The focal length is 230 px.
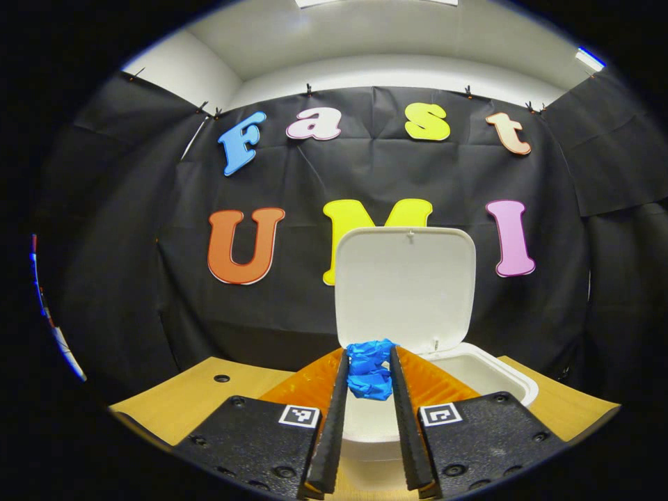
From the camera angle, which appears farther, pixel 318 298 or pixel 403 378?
pixel 318 298

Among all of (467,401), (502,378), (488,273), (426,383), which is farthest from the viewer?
(488,273)

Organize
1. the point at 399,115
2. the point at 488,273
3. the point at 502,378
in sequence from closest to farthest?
the point at 502,378
the point at 488,273
the point at 399,115

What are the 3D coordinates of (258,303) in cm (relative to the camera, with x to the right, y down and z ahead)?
(-24.3, 18.4, 65.9)

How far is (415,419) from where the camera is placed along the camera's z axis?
0.056 metres

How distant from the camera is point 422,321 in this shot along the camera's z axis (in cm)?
25.9

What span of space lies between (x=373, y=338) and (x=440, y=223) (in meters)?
0.512

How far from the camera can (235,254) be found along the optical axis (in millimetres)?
701

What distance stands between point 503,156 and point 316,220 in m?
0.772

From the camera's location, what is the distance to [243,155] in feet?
2.495

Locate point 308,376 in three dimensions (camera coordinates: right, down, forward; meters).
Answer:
(-0.017, 0.077, 0.103)

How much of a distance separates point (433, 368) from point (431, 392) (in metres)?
0.025

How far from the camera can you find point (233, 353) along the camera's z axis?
649mm

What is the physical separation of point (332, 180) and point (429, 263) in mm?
546

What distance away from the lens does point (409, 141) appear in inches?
27.94

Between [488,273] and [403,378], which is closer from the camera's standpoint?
[403,378]

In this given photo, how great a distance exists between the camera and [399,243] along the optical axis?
259mm

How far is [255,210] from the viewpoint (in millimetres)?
717

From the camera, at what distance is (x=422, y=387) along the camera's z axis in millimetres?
80

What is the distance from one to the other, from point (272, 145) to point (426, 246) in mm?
757

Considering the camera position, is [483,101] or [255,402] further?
[483,101]

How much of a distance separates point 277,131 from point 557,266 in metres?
1.193

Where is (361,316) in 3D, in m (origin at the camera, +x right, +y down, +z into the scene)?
(0.033, 0.095, 0.268)
